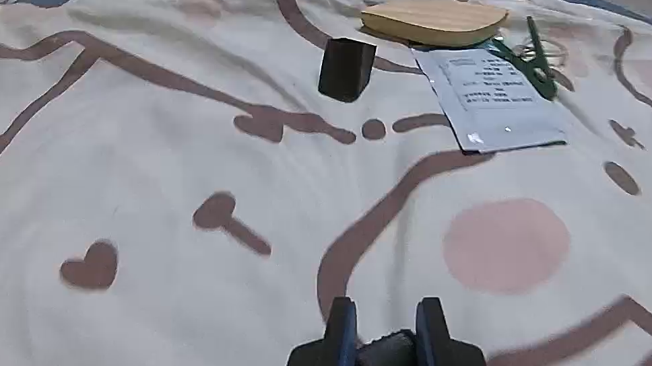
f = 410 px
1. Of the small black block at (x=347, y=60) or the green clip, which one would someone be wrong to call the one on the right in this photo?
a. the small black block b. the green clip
a
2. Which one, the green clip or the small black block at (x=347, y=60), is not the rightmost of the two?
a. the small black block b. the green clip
a
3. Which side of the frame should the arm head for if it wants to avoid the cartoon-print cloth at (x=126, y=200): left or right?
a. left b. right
b
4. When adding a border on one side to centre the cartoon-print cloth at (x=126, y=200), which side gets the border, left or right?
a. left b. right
a
